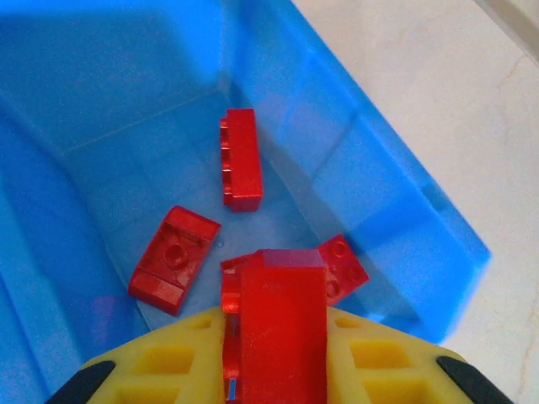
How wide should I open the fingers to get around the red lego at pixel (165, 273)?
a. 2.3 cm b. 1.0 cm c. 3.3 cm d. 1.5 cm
c
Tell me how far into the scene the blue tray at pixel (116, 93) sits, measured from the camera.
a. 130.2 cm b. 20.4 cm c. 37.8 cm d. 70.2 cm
b
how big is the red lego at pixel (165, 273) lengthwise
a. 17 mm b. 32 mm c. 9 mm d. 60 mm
d
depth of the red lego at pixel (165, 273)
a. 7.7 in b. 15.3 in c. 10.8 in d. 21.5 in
a
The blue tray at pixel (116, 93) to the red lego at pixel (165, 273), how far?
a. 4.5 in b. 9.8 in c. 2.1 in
a
